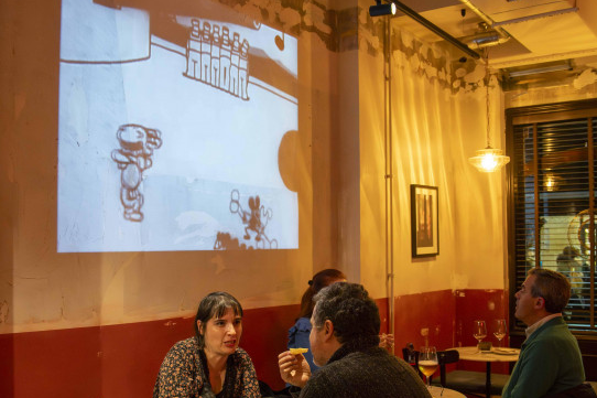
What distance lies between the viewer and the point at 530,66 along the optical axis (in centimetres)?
704

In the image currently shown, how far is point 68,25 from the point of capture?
3.30 metres

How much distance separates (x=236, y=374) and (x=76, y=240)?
101 cm

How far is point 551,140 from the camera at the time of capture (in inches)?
277

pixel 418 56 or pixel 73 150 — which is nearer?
pixel 73 150

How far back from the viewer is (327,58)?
207 inches

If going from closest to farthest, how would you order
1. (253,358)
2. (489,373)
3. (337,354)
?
(337,354)
(253,358)
(489,373)

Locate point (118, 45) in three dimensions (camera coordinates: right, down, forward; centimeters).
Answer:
(-95, -80, 355)

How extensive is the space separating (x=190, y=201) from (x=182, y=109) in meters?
0.53

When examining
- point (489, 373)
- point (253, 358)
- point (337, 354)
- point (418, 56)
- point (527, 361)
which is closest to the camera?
point (337, 354)

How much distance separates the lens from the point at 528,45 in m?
5.99

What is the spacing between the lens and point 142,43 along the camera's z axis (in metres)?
3.69

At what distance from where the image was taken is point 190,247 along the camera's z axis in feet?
12.8

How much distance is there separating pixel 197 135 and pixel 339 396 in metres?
2.38

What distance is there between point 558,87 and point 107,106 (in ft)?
16.7

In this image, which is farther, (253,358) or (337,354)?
(253,358)

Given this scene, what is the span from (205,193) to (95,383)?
51.2 inches

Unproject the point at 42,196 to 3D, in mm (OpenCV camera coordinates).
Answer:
(-1196, -10, 3099)

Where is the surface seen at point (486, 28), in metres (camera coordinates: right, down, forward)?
(1.70, -1.55, 6.28)

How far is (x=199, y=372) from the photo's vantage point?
2951 millimetres

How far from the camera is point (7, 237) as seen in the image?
2925mm

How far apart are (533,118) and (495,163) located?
4.56 feet

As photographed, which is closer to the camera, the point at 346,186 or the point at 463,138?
the point at 346,186
